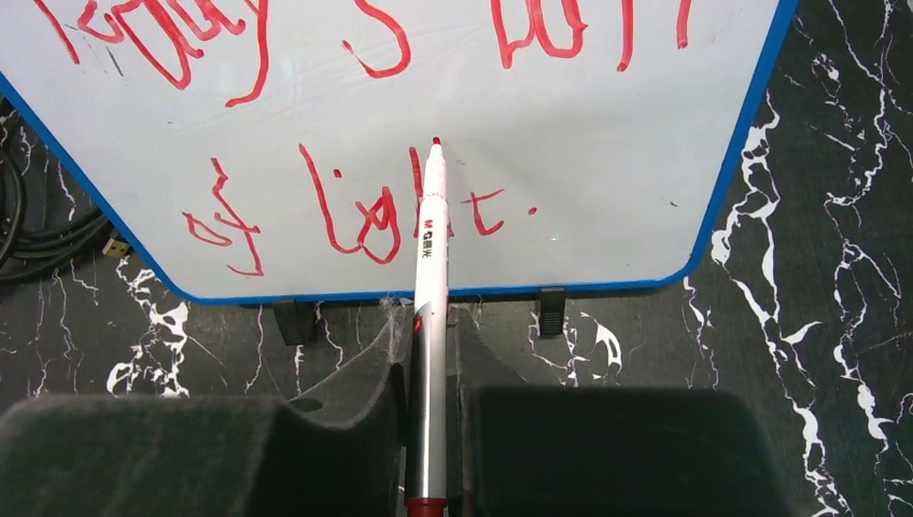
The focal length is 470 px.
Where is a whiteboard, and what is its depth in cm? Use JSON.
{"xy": [239, 119], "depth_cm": 19.2}
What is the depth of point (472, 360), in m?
0.10
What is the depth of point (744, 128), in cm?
18.4
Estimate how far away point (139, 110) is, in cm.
19.0
